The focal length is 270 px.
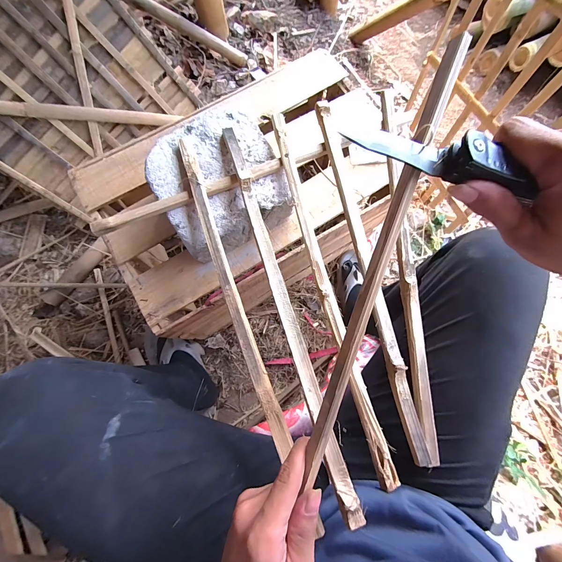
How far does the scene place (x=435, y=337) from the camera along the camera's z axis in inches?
13.68

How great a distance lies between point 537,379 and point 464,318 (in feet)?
2.38

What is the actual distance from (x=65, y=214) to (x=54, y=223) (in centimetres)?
4.3

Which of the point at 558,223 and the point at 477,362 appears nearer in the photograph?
the point at 558,223

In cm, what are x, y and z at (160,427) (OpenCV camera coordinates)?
(-14.6, 17.8, 32.6)

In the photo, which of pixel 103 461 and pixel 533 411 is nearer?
pixel 103 461

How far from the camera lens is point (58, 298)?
76.6 cm

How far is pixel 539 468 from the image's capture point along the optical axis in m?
0.72

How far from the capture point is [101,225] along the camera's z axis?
1.220 feet

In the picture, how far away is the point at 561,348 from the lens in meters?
0.78

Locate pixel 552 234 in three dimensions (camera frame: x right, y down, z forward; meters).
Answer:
(0.168, -0.028, 0.165)

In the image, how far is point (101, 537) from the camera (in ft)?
0.86

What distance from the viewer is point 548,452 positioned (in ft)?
2.38

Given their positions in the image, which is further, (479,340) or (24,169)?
(24,169)

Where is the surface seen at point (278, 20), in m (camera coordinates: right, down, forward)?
(-0.008, -1.043, 1.075)

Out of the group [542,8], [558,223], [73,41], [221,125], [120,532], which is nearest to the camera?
[558,223]

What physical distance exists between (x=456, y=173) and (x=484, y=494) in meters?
0.40

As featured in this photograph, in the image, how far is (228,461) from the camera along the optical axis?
34.3 centimetres

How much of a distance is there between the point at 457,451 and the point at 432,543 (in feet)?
0.33

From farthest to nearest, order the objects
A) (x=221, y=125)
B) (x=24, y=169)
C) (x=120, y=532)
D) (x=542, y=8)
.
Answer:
(x=24, y=169) → (x=542, y=8) → (x=221, y=125) → (x=120, y=532)

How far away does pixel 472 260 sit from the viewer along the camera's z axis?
0.34 metres

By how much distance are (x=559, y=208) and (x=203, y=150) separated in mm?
417

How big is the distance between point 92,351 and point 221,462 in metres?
0.60
